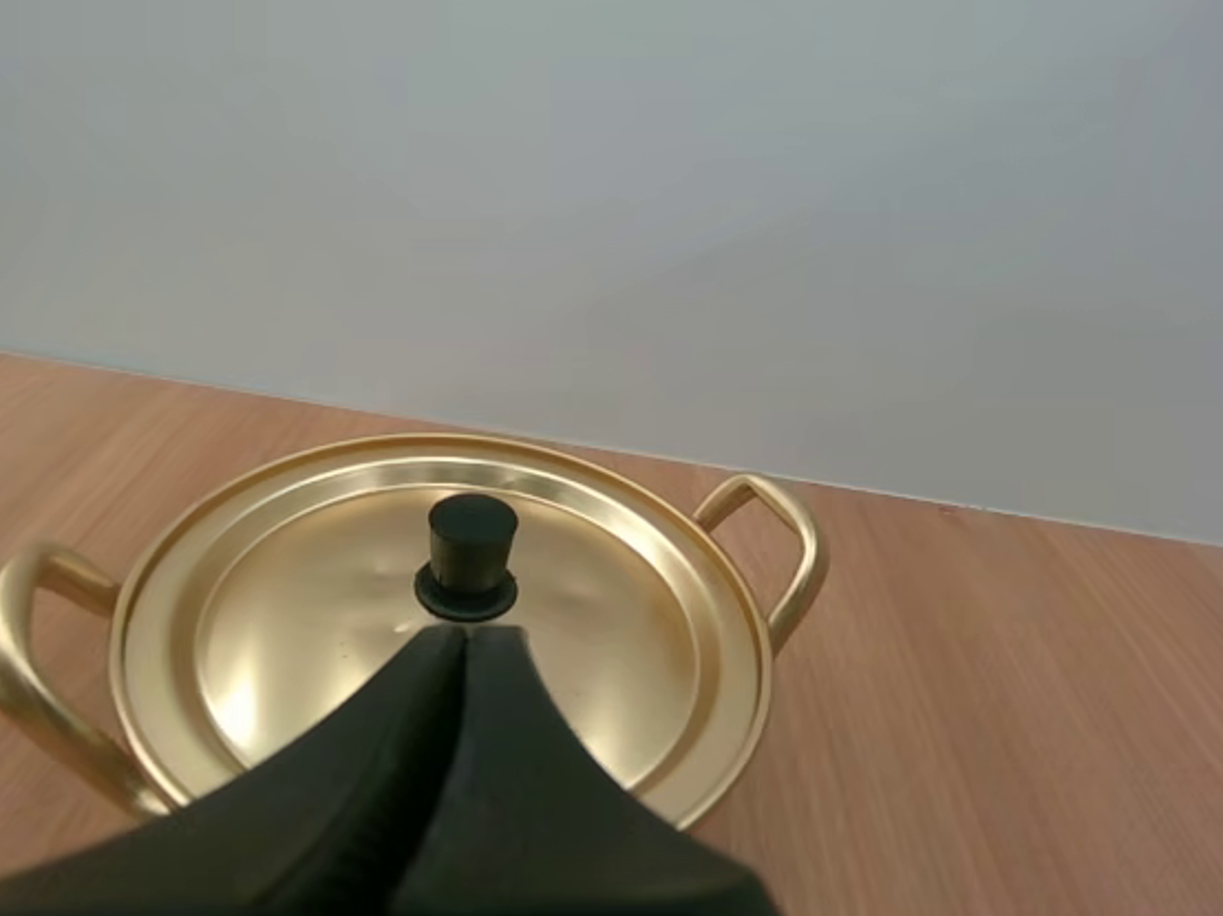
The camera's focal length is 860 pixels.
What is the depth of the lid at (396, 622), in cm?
22.0
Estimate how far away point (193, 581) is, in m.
0.22
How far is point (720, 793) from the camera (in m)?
0.19
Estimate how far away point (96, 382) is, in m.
0.43
